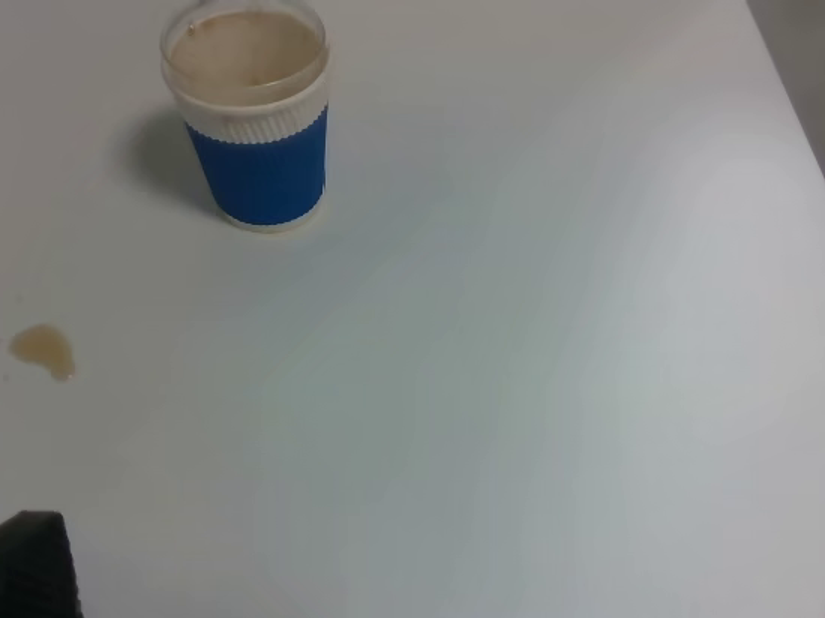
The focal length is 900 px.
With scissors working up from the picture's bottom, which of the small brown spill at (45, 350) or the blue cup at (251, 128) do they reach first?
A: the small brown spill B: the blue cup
A
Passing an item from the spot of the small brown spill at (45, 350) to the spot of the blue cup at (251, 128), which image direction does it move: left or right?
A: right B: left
A
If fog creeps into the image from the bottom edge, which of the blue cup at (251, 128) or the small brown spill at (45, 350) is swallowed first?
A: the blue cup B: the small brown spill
B
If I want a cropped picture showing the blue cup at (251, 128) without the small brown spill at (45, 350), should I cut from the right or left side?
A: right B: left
B
